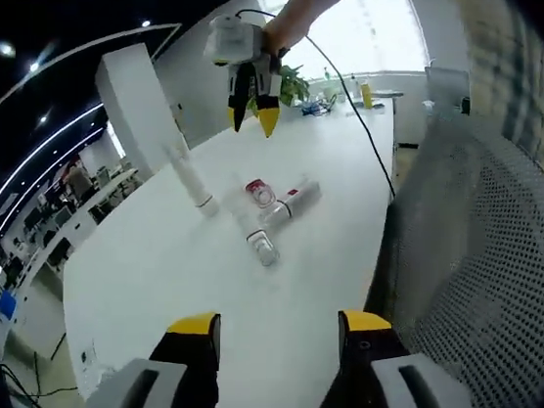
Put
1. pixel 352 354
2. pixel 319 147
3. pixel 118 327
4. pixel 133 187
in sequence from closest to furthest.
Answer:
pixel 352 354, pixel 118 327, pixel 319 147, pixel 133 187

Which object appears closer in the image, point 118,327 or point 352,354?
point 352,354

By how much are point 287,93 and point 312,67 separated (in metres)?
1.585

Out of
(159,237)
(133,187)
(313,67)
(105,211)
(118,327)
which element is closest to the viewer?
(118,327)

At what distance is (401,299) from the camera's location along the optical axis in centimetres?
15.9

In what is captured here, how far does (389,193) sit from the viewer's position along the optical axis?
30.6cm

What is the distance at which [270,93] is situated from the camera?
0.881 ft

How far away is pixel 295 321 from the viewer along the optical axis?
0.187 m

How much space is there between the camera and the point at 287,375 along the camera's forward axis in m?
0.140

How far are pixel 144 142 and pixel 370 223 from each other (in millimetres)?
2831

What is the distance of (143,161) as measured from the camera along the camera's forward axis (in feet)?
7.684

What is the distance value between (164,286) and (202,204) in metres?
0.182

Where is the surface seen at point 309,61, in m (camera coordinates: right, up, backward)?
(0.435, 1.724, -2.018)

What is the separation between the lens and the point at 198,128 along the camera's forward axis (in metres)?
3.351

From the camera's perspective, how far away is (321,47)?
184.9 cm

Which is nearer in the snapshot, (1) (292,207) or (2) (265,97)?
(2) (265,97)

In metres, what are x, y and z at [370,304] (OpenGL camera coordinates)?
(0.102, -0.103, -0.178)

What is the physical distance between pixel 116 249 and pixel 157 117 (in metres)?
2.575

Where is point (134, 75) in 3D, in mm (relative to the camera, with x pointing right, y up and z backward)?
(-1828, 1758, -1904)

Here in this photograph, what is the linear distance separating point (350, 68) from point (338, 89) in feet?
3.906

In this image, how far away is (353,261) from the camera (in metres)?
0.225

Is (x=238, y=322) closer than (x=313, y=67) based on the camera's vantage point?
Yes

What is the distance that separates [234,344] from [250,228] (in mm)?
164
